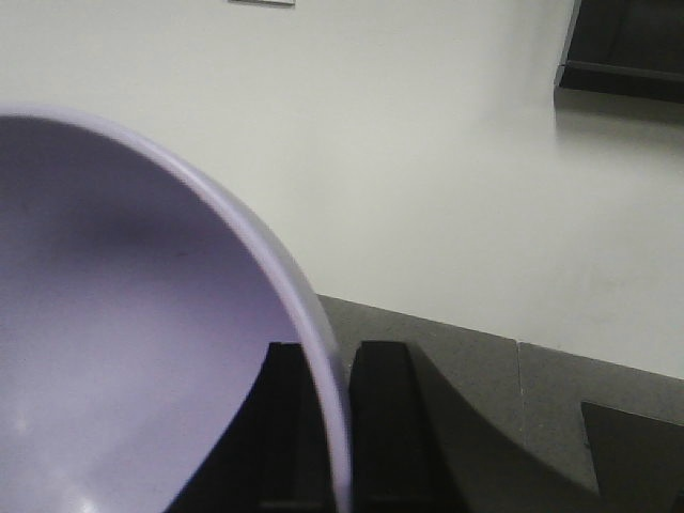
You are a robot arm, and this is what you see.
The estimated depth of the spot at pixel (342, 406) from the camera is 85 millimetres.
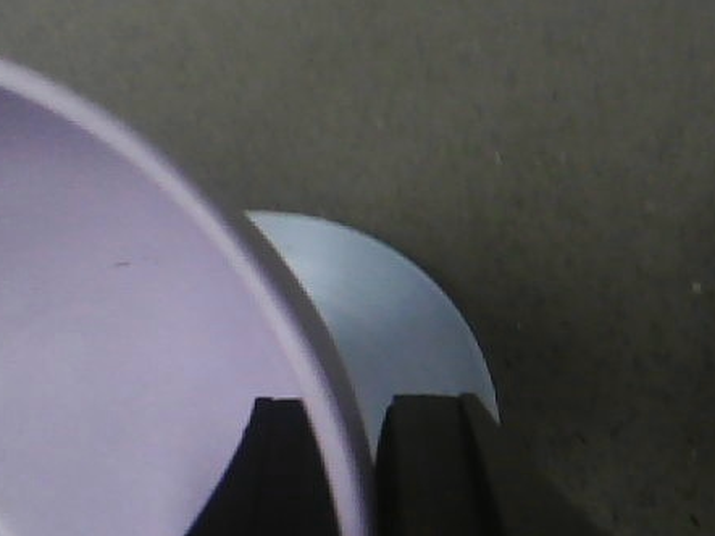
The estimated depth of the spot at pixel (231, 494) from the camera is 89 millimetres.
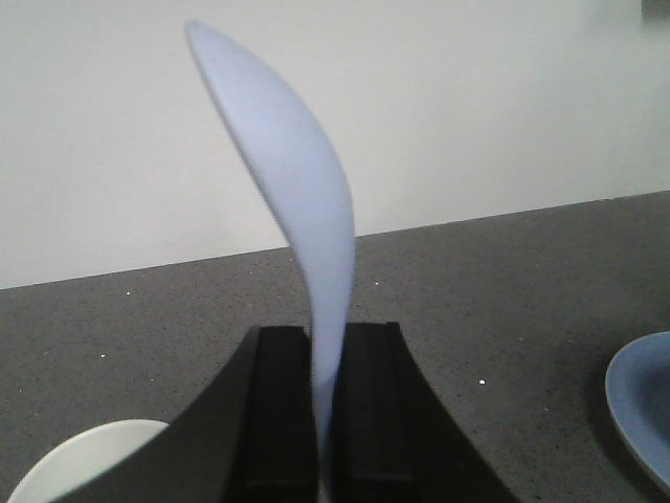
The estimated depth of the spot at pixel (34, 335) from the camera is 545 millimetres.
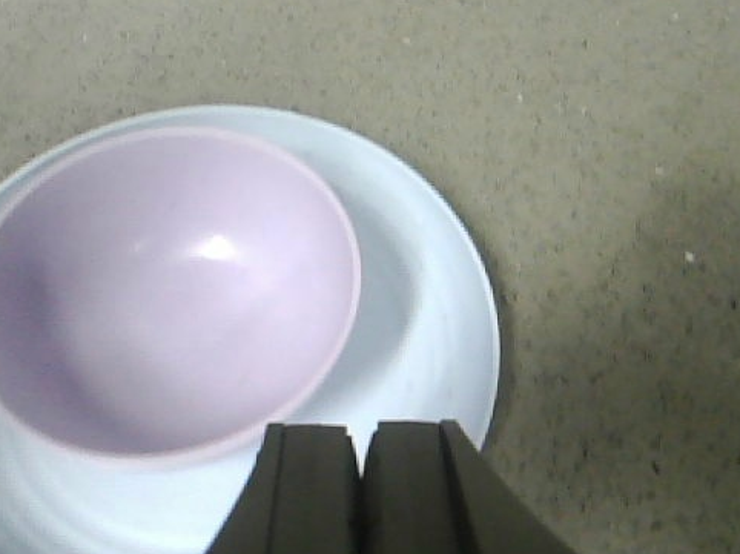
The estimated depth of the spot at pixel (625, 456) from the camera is 291 millimetres.
